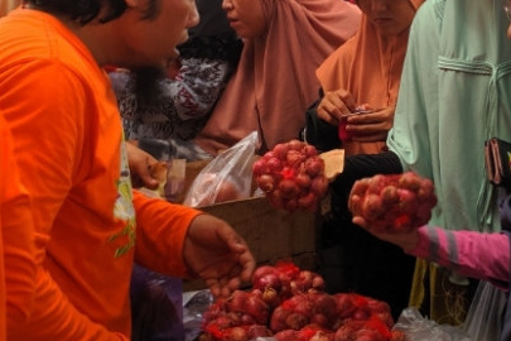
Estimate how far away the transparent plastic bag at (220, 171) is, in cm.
310.5
